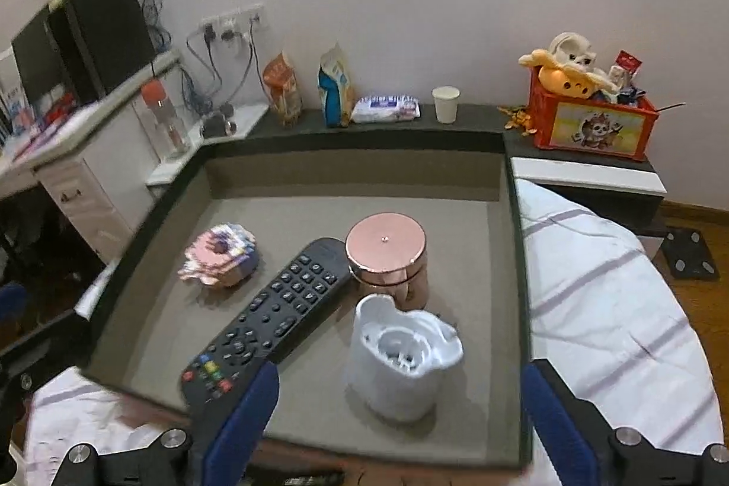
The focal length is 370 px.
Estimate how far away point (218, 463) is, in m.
0.07
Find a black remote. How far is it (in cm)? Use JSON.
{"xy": [275, 319], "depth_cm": 22.2}
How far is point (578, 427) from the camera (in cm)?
7.5
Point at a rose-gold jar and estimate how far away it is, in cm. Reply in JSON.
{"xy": [387, 253], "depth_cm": 19.8}
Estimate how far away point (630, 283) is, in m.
0.23
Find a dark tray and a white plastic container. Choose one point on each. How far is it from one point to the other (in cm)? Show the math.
Dark tray: at (346, 141), depth ~ 28.6 cm
White plastic container: at (402, 366), depth ~ 16.5 cm
Offset in the image plane ~ 15.6 cm
Depth offset = 28.6 - 16.5 = 12.1 cm
Total distance = sqrt(offset in the image plane**2 + depth offset**2) = sqrt(15.6**2 + 12.1**2) = 19.7 cm
